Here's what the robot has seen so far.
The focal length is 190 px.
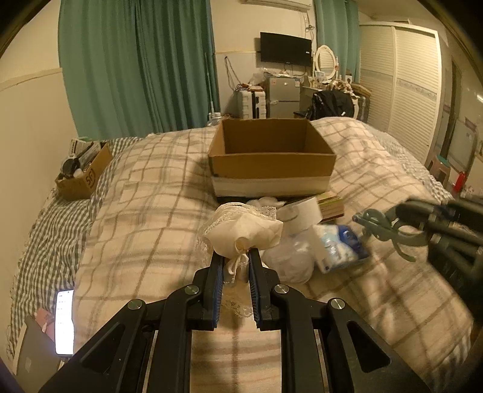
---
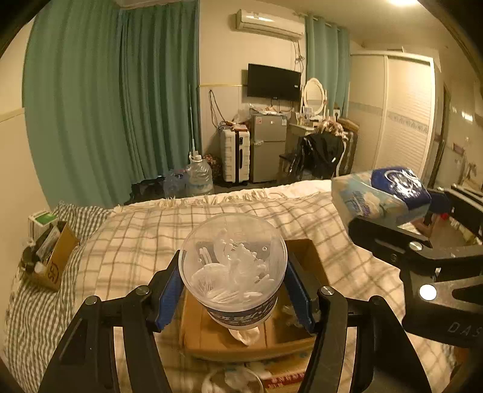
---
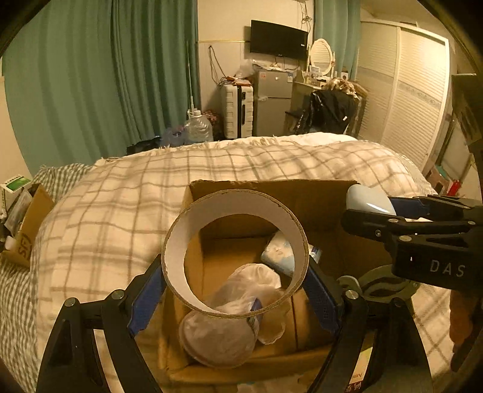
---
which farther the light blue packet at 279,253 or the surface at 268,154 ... The surface at 268,154
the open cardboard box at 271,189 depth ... 21.0 cm
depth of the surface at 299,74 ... 172.9 cm
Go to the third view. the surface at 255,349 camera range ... 16.8 cm
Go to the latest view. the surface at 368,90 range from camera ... 169.9 cm
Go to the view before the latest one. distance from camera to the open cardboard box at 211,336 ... 26.6 cm
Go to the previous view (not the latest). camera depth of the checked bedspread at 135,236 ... 42.2 cm
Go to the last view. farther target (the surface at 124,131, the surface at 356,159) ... The surface at 124,131
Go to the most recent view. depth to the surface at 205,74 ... 167.0 cm
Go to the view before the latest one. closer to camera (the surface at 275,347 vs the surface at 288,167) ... The surface at 275,347
